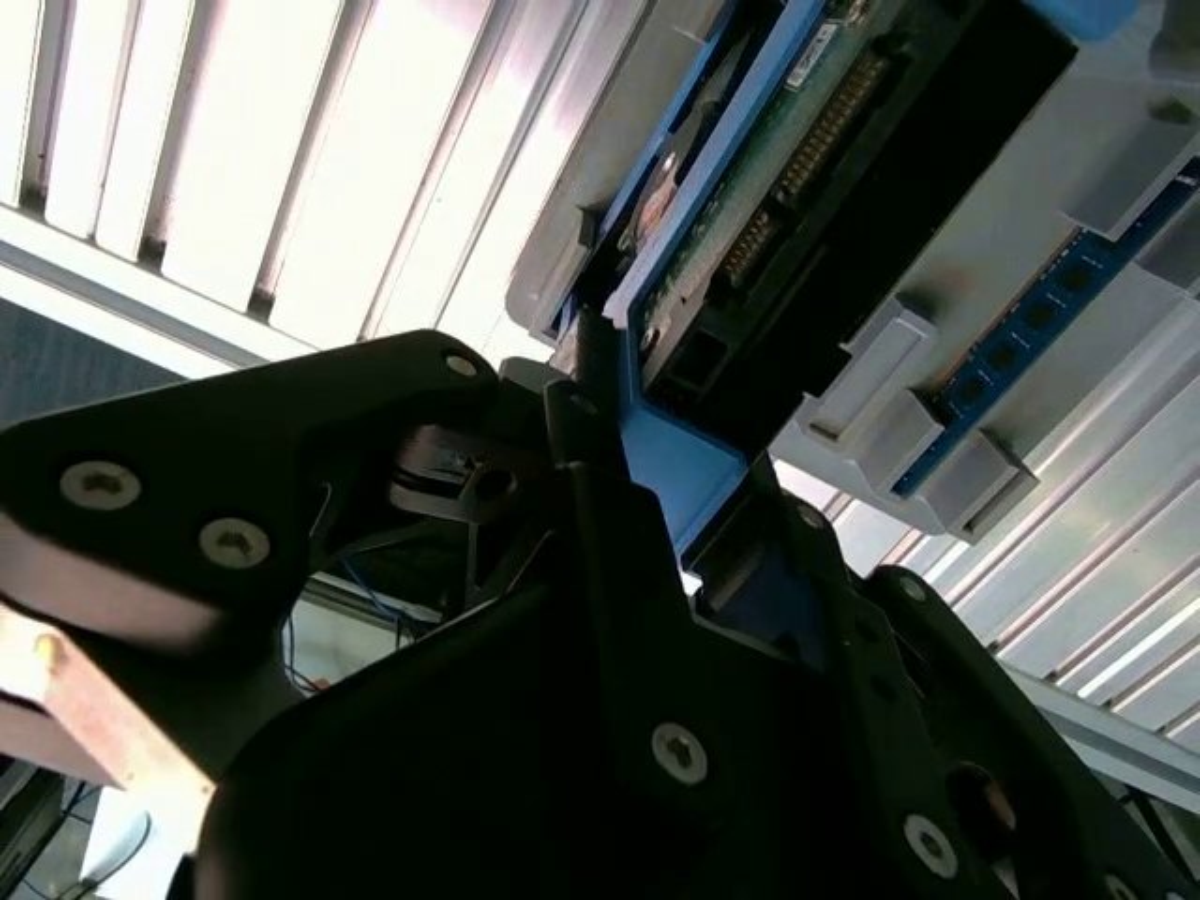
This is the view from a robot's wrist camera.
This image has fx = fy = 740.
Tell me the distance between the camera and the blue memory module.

234 mm

